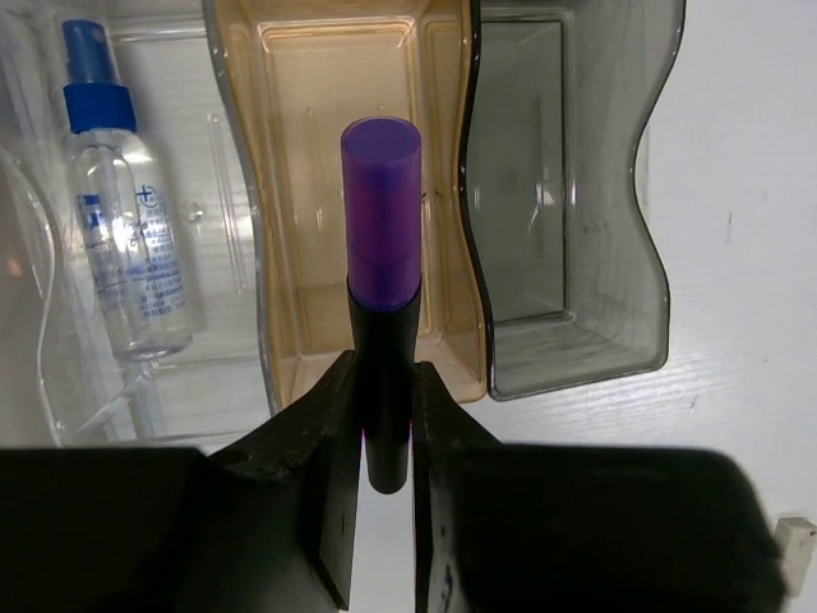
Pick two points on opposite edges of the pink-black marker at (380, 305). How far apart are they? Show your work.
Actual size ≈ 1.5 cm
Opposite edges: (350, 306), (419, 304)
Size in the image = √((419 - 350)² + (306 - 304)²) = 69 px
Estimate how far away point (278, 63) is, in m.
0.212
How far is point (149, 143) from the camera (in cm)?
21.1
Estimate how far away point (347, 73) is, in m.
0.217
